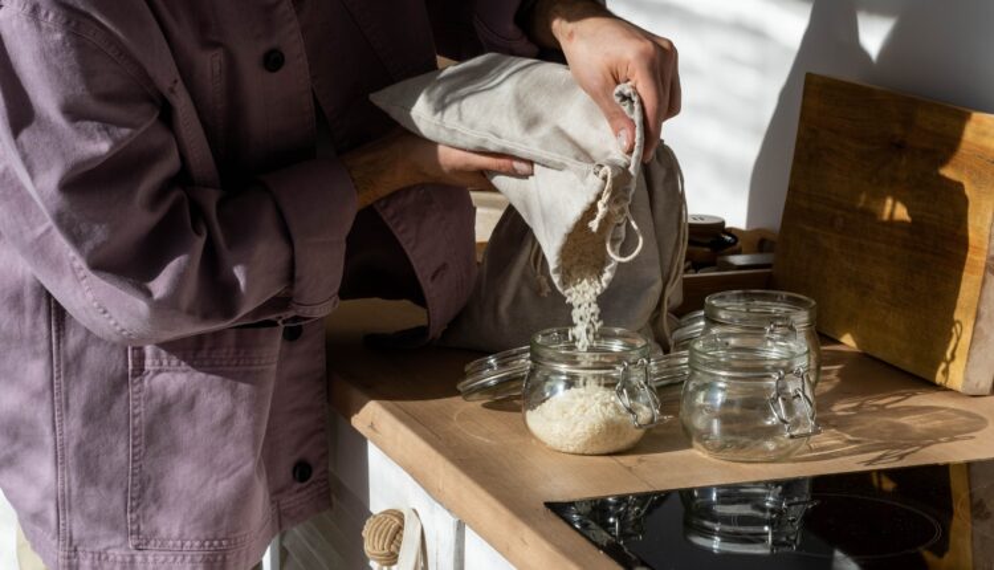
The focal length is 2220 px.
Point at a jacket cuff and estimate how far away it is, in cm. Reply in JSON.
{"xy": [314, 228], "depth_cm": 184.6}
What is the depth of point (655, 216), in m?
1.967
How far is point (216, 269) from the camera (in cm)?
181.4
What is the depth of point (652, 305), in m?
1.965
